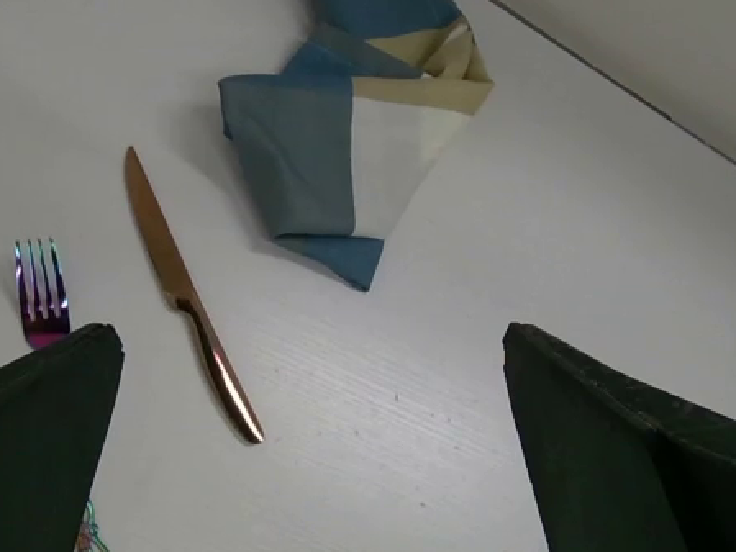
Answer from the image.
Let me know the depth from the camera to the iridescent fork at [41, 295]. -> Approximately 14.6 in.
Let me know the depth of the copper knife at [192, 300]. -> Approximately 16.1 in.
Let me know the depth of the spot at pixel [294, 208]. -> Approximately 16.9 in.
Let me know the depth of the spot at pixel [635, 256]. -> Approximately 23.2 in.
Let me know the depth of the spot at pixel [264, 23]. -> Approximately 20.0 in.
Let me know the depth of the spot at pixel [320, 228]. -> Approximately 17.3 in.
